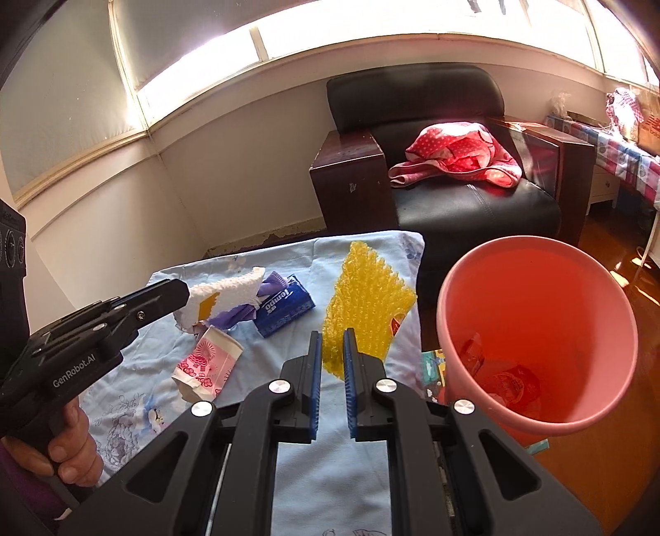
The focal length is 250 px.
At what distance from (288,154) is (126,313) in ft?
4.070

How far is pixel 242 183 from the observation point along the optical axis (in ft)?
4.156

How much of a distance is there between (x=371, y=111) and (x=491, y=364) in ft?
3.226

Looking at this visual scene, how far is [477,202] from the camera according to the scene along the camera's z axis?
619mm

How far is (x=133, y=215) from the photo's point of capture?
3.097 feet

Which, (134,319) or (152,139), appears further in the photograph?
(152,139)

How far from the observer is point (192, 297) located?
154mm

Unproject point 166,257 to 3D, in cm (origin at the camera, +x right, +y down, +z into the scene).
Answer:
(-88.5, -7.7, 116.0)

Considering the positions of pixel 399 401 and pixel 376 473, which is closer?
pixel 399 401

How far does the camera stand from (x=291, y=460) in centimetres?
16.6

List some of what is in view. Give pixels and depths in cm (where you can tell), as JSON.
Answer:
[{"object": "pink paper cup", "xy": [206, 365], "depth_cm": 24.4}, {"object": "yellow foam net", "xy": [365, 307]}, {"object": "pink bucket", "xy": [578, 425]}, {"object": "blue tissue pack", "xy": [283, 311], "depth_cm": 28.5}]

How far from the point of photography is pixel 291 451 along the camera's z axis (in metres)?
0.172

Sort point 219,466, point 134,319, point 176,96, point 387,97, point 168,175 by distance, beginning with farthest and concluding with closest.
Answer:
point 168,175
point 176,96
point 387,97
point 134,319
point 219,466

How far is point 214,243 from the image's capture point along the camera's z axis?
1517mm

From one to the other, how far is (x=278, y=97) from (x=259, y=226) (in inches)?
29.86

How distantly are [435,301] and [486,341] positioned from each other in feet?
1.488

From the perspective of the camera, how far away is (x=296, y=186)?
4.251ft

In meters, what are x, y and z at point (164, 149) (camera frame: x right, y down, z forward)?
(-0.933, -0.690, 1.082)
